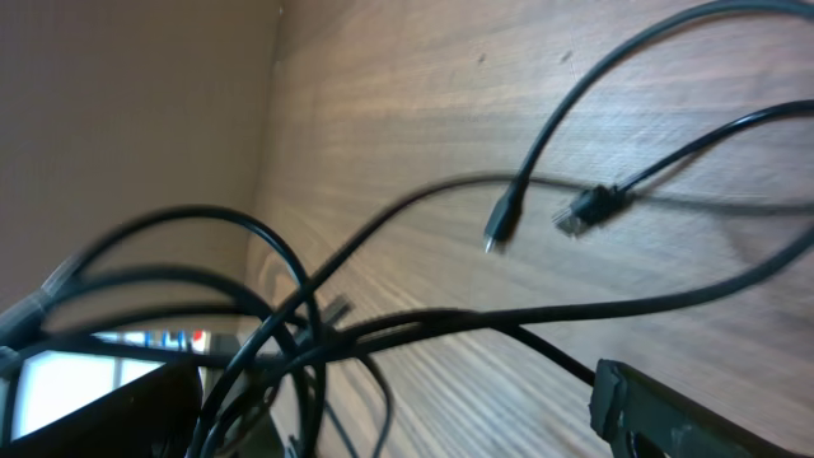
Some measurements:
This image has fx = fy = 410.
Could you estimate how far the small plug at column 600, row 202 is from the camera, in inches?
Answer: Around 7.3 inches.
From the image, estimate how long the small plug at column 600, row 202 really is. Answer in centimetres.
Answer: Somewhere around 3.4 centimetres.
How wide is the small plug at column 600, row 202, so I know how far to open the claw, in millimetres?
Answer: roughly 16 millimetres
